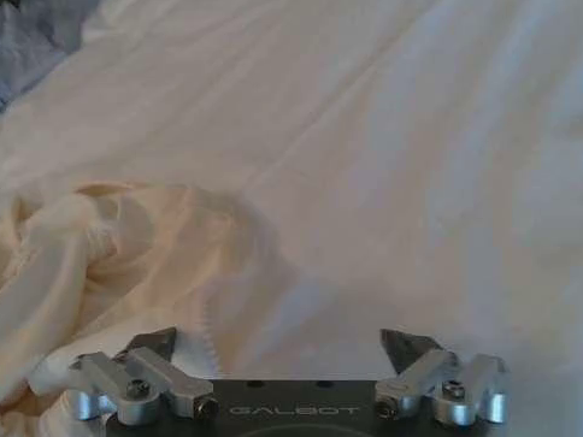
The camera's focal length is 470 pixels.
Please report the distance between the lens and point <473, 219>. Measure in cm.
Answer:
Estimated at 25.4cm.
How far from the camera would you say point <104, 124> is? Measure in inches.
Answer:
Looks like 22.7in.
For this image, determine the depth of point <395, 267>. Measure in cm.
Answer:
Roughly 26.0cm.
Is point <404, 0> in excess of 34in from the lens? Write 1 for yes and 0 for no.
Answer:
0
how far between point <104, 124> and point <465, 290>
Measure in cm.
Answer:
49.2cm or so.
